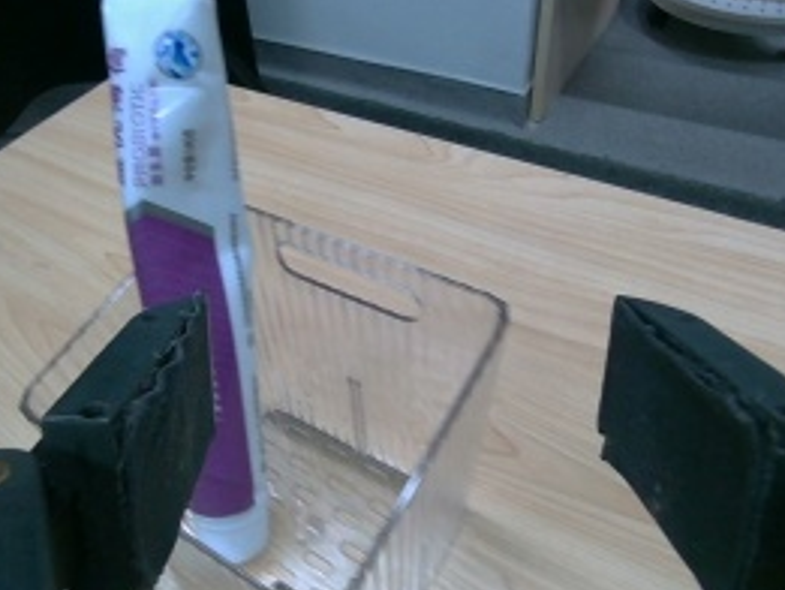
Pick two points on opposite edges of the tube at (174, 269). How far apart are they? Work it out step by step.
Actual size ≈ 3.6 cm
Endpoints: (134, 275), (250, 260)
Size in pixels = sqrt((250 - 134)^2 + (275 - 260)^2) = 117 px
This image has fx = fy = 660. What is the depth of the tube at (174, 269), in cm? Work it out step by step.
Distance = focal length * actual size / size in pixels = 660 * 3.6 / 117 = 20.3 cm
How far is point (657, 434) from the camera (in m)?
0.086
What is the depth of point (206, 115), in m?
0.182
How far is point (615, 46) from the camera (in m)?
1.641
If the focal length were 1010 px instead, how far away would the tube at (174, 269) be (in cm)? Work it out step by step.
Distance = focal length * actual size / size in pixels = 1010 * 3.6 / 117 = 31.1 cm
